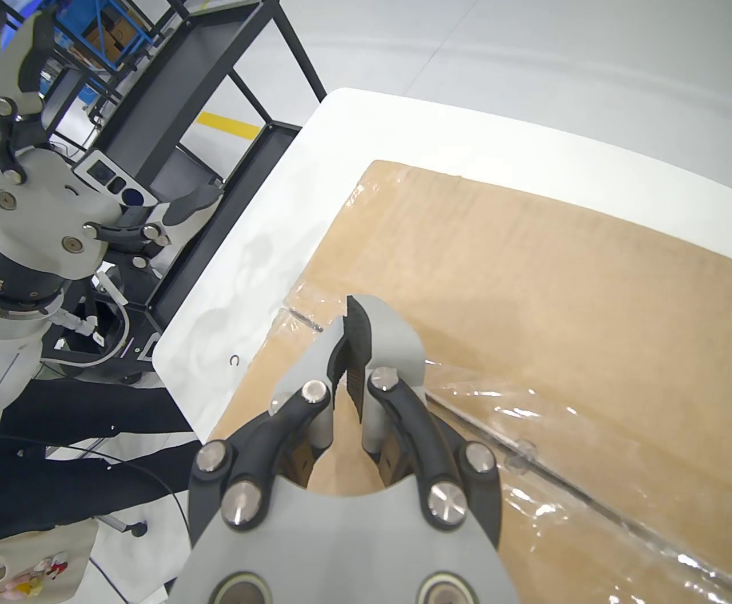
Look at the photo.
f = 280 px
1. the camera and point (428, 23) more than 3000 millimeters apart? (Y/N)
N
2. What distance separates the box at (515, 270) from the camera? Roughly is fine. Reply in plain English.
Its depth is about 141 millimeters.
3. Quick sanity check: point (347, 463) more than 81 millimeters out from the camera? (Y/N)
Y
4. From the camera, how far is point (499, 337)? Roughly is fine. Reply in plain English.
Approximately 135 millimeters.
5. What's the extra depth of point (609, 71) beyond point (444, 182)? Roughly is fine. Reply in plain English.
676 millimeters farther.
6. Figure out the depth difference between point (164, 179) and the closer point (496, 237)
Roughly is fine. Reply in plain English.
The gap is 1241 millimeters.
